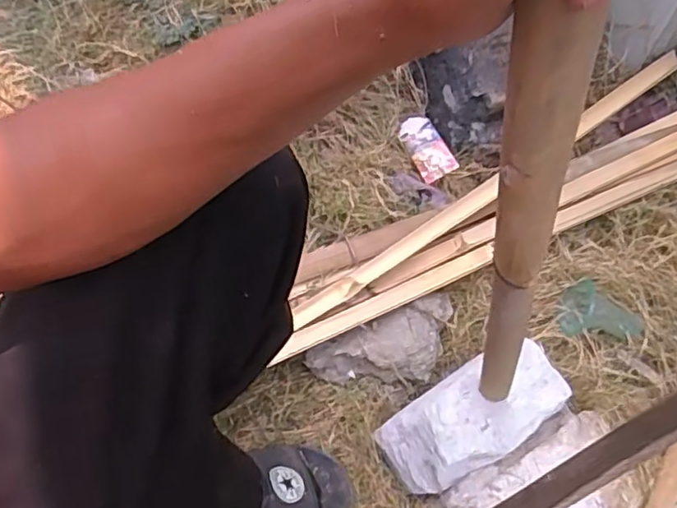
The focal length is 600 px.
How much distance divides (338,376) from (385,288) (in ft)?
0.418

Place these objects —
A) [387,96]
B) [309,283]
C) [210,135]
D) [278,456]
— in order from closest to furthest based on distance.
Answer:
[210,135] < [278,456] < [309,283] < [387,96]

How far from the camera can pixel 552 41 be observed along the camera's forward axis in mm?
193

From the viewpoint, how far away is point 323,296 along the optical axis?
0.765 metres

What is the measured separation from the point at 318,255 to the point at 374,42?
617mm

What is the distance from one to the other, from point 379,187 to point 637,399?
41.5 cm

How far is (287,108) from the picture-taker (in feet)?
0.737

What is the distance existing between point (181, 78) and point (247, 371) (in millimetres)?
296

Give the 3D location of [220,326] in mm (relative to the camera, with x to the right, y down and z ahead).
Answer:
(-71, 44, 358)

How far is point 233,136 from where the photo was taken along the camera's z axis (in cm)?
23.2

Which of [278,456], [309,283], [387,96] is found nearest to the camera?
[278,456]

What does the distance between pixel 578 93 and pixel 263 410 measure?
0.624 metres

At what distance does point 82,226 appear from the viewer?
0.840 ft

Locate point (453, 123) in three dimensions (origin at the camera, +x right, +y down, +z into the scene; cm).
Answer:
(16.5, -18.6, 85.2)

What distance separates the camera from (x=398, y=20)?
187 mm

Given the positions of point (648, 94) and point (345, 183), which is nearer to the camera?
point (345, 183)

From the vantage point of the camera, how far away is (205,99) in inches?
8.85

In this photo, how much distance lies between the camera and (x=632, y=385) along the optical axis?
2.360ft

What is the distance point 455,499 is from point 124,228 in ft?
1.626

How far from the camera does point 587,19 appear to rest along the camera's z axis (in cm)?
18.4

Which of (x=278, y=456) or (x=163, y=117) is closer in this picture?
(x=163, y=117)

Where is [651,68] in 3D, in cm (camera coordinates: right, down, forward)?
(48.0, -28.4, 91.4)

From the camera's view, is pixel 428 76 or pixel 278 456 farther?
pixel 428 76
